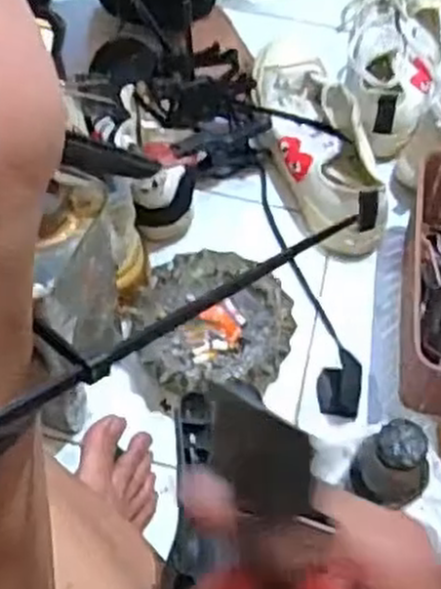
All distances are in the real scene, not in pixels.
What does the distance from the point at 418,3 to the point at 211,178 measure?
322 mm

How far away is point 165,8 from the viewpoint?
822mm

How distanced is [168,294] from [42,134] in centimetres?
61.9

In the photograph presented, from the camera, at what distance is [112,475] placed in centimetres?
61.0

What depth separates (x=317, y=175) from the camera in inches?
30.57

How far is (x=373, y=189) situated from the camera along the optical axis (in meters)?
0.76

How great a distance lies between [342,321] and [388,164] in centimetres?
20.0

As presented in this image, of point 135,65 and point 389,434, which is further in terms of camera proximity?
point 135,65

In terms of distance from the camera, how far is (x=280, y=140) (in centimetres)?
81.1

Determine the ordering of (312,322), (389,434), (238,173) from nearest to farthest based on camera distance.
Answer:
(389,434)
(312,322)
(238,173)

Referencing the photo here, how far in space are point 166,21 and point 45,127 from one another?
766 mm

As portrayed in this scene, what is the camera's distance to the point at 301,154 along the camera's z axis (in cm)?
78.9

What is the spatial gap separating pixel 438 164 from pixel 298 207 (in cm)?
14.9

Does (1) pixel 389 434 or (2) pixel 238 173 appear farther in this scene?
(2) pixel 238 173

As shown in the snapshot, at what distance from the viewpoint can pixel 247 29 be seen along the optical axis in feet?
3.19

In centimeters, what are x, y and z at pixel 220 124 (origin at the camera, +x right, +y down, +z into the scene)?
(0.0, -18.7, 85.8)

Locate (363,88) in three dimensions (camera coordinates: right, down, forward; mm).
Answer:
(150, -217, 822)

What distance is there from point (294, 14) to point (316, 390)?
0.52m

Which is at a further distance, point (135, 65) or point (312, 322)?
point (135, 65)

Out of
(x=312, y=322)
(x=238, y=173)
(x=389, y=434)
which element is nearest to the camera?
(x=389, y=434)

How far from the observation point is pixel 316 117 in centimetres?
83.2

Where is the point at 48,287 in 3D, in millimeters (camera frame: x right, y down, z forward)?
(-109, -4, 491)

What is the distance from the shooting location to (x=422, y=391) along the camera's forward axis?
703 millimetres
